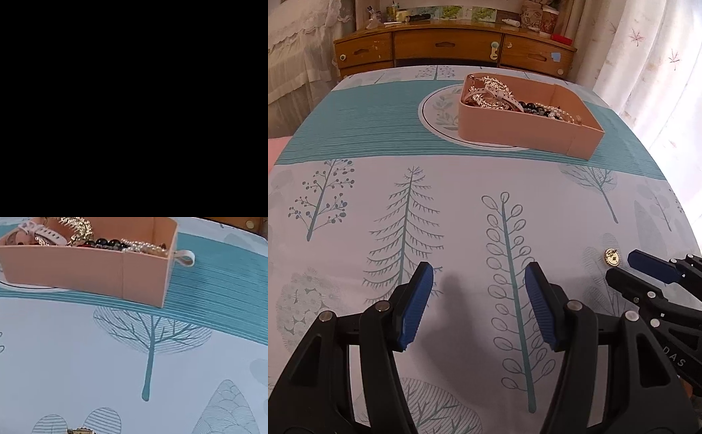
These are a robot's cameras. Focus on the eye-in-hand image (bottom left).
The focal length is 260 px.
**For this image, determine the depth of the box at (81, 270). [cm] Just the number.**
22.6

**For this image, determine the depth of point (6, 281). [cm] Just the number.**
25.1

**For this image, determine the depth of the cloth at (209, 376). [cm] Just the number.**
17.4

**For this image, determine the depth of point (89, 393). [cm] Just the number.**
15.4

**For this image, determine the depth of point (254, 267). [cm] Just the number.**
32.8

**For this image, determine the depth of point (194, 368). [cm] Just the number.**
17.8

